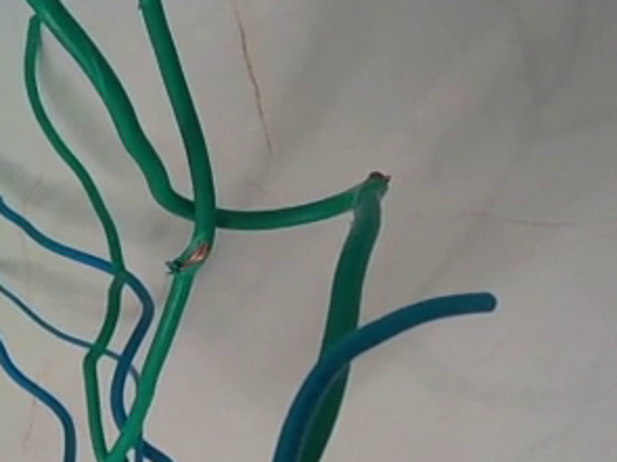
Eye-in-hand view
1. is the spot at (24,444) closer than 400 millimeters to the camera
Yep
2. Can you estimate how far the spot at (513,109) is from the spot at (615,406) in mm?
The estimated distance from the spot at (513,109) to the spot at (615,406) is 59 millimeters.
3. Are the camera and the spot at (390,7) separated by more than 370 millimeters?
Nope
